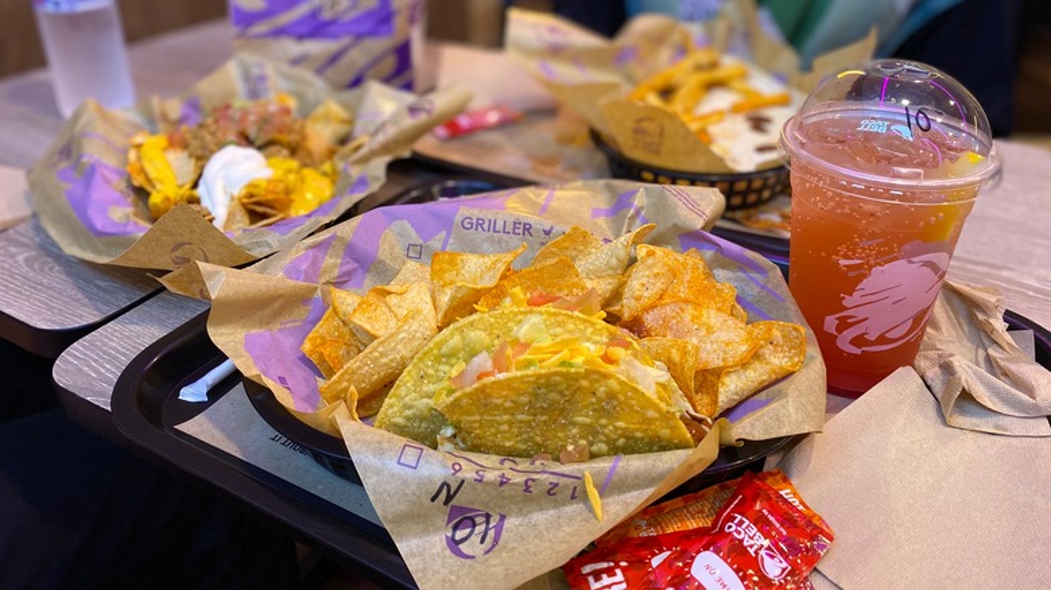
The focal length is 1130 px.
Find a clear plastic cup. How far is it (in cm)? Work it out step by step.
Location: (880, 208)
Endpoints: (848, 394), (907, 62)
Apparent size = sqrt((907 - 848)**2 + (394 - 62)**2) = 337 px
Real size ~ 16.8 cm
Depth = focal length * real size / apparent size = 1130 * 16.8 / 337 = 56.3 cm
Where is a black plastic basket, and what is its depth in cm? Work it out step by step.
Location: (724, 182)
Endpoints: (592, 140), (788, 193)
Apparent size = sqrt((788 - 592)**2 + (193 - 140)**2) = 203 px
Real size ~ 13.3 cm
Depth = focal length * real size / apparent size = 1130 * 13.3 / 203 = 74.0 cm
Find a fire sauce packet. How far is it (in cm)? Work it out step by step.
Location: (477, 121)
Endpoints: (431, 132), (522, 112)
Apparent size = sqrt((522 - 431)**2 + (132 - 112)**2) = 93 px
Real size ~ 7.4 cm
Depth = focal length * real size / apparent size = 1130 * 7.4 / 93 = 89.9 cm
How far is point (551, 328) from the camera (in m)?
0.515
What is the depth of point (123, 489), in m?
0.649
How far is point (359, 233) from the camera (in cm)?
62.4
